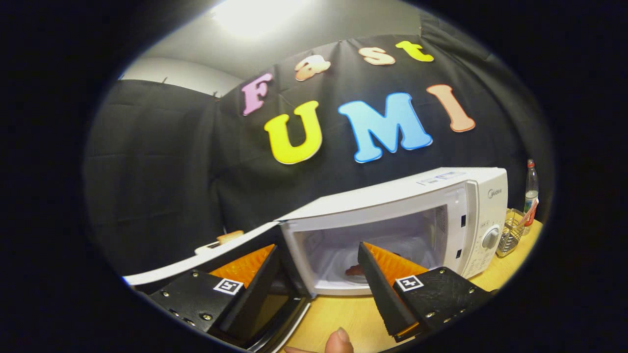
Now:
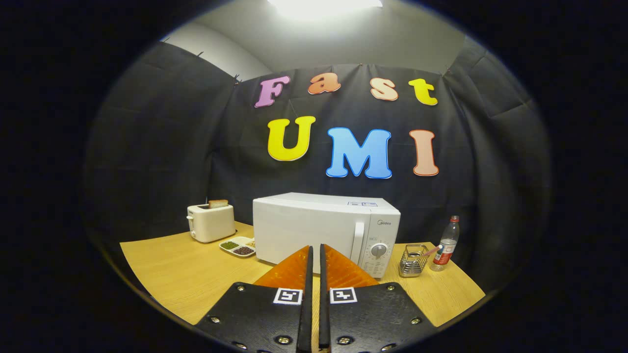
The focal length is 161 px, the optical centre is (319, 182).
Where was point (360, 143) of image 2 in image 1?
[382, 113]
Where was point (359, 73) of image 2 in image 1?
[343, 48]
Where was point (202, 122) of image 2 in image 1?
[193, 147]
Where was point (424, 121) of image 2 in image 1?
[433, 77]
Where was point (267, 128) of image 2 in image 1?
[265, 131]
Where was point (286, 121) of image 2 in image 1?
[285, 117]
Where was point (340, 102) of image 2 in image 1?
[338, 78]
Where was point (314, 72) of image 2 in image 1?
[295, 61]
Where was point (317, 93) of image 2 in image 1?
[307, 78]
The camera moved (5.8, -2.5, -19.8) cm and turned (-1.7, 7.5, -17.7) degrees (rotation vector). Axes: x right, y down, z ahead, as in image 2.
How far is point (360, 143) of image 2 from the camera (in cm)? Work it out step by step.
In image 1: (382, 113)
Lens distortion: too large to triangulate
Depth by eye ≈ 79.5 cm
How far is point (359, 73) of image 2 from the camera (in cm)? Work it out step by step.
In image 1: (343, 48)
Lens distortion: too large to triangulate
Depth by eye ≈ 84.8 cm
